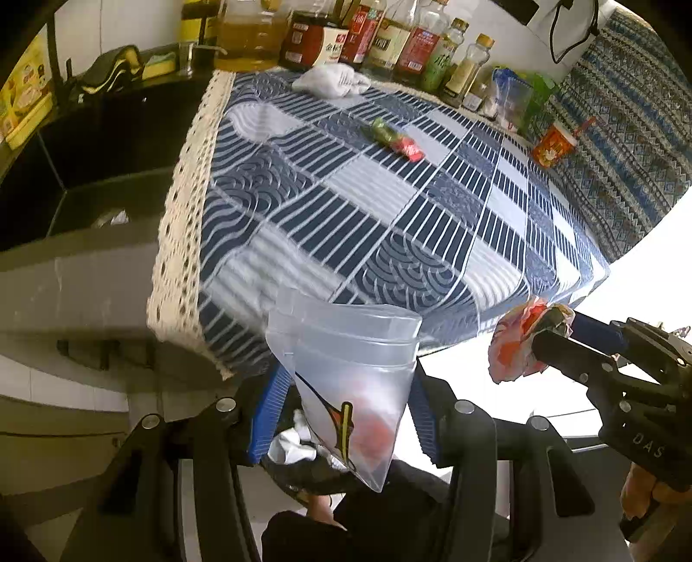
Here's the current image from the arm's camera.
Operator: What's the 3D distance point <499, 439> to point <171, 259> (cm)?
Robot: 20.2
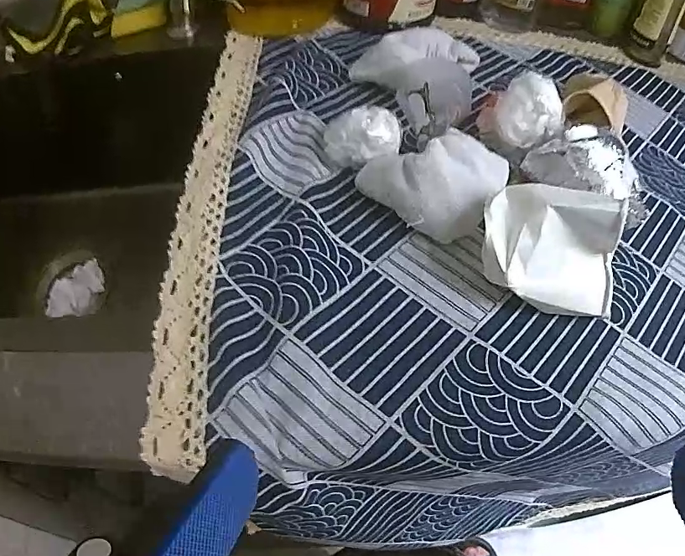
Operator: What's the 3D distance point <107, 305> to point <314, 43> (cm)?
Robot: 34.5
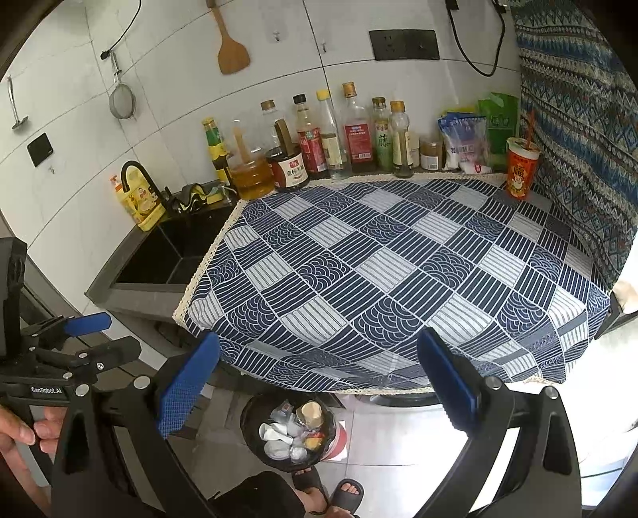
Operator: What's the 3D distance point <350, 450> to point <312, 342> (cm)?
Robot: 86.9
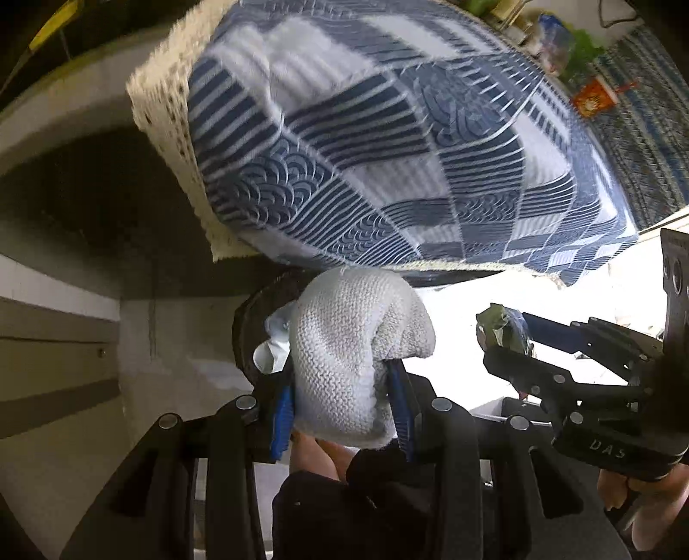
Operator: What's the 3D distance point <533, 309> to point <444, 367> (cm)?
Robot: 76.7
